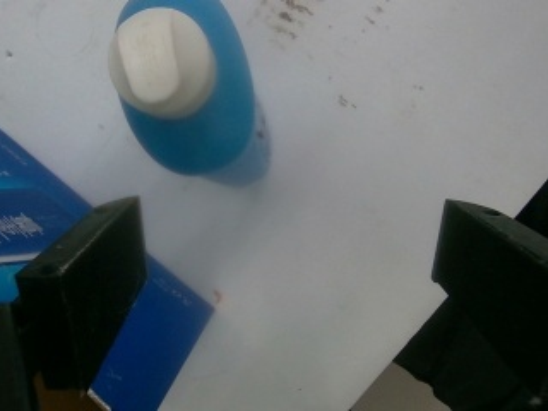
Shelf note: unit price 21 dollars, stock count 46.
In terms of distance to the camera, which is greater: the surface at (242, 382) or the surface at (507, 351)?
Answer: the surface at (242, 382)
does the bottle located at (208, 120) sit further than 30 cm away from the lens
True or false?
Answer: false
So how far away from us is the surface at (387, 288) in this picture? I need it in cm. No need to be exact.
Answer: 30 cm
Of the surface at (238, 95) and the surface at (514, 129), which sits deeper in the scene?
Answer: the surface at (514, 129)
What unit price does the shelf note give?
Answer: 21 dollars
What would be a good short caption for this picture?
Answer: Gripper above a smudged white tabletop
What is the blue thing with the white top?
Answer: A bottle with a cap
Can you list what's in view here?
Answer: A capped bottle, a dark blue printed box or packet, and black gripper fingers over a white surface with some dirt marks.
